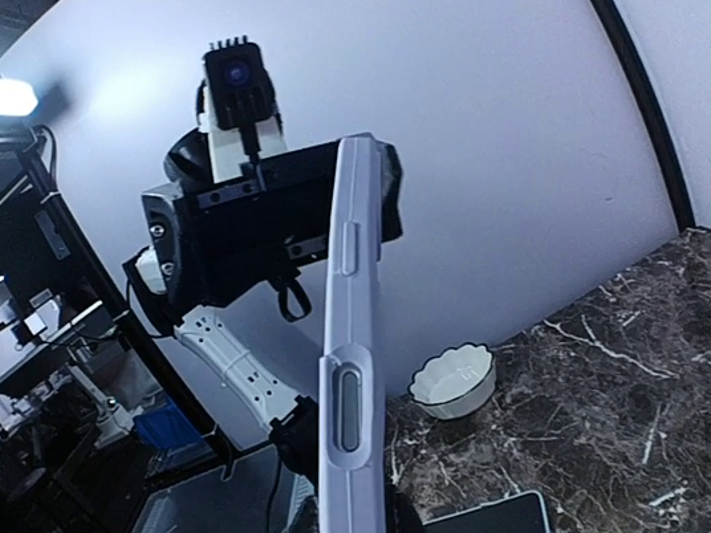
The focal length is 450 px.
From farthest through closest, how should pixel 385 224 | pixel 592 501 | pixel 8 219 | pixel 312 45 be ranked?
pixel 8 219 > pixel 312 45 > pixel 592 501 > pixel 385 224

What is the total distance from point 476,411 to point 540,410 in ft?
0.329

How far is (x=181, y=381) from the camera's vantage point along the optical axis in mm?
789

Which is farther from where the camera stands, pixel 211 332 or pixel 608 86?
pixel 608 86

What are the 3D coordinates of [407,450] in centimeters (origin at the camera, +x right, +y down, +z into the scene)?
(7.6, 26.3, 61.3)

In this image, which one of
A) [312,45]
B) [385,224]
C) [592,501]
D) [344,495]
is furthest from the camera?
[312,45]

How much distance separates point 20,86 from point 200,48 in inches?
12.05

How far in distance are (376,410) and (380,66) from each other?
673 millimetres

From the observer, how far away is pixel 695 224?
0.711m

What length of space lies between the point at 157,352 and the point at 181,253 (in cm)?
65.3

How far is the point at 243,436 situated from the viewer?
83.3 cm

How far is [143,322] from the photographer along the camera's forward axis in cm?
75.9

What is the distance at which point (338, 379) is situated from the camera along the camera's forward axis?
0.293ft

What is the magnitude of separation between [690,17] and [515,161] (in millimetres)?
379

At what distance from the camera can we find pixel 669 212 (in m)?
0.738

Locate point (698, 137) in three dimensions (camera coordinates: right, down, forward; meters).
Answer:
(0.577, -0.223, 0.595)

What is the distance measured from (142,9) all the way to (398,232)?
2.179 feet

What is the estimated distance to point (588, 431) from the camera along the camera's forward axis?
1.511 feet

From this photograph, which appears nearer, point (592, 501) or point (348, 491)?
point (348, 491)

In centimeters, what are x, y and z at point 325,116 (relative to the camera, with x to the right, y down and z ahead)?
(-4.6, -23.5, 68.4)

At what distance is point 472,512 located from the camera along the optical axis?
1.432ft

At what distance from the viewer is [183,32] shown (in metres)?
0.634

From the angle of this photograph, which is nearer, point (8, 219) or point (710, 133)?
point (710, 133)
